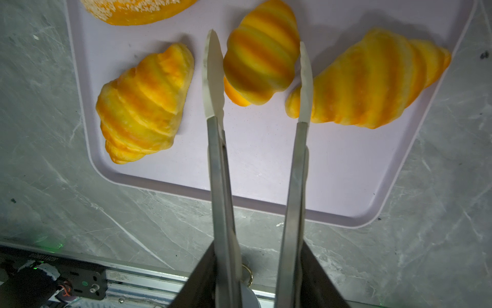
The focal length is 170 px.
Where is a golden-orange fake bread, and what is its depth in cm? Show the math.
Location: (378, 76)
Endpoints: (347, 49), (402, 111)
Size in the image = sqrt((402 - 347)**2 + (111 - 49)**2) = 83 px
Actual size ~ 7.3 cm
Distance from the camera = focal length * actual size / size in the image = 170 * 7.3 / 83 = 15.0 cm
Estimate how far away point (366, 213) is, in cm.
23.6
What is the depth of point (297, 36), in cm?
15.2
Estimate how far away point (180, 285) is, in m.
0.303
